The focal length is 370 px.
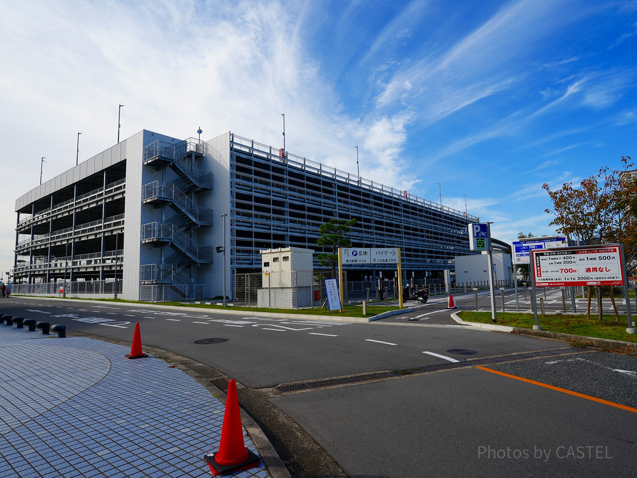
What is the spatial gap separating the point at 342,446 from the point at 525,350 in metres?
6.64

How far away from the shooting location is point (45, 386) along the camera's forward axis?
617cm

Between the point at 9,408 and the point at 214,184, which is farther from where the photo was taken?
the point at 214,184

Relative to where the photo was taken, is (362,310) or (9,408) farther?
(362,310)

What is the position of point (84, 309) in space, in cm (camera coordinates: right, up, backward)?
(-1638, -493, -2577)

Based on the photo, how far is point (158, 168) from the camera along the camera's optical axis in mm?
38062

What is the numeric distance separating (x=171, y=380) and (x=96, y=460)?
116 inches

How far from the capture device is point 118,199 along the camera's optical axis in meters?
42.9

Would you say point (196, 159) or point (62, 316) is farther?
point (196, 159)

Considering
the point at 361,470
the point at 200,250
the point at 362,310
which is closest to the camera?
the point at 361,470

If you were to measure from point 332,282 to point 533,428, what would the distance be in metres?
15.4

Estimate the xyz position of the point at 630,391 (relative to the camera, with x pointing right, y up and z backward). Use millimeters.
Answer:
(4616, -2247, -5434)

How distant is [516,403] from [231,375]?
4818 millimetres

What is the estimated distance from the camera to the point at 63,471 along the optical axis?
3.37 meters

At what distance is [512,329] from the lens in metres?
11.9

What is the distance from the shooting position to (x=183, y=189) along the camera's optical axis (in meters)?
40.8

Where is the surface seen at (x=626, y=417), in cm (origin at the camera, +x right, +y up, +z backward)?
(371, -215, -442)

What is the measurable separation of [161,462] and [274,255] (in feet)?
69.9

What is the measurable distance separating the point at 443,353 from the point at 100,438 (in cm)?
686

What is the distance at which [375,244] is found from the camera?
197 feet

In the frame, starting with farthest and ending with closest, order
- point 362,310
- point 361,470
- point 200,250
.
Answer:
point 200,250 > point 362,310 > point 361,470

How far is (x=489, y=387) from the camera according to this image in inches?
225

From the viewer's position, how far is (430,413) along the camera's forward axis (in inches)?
185
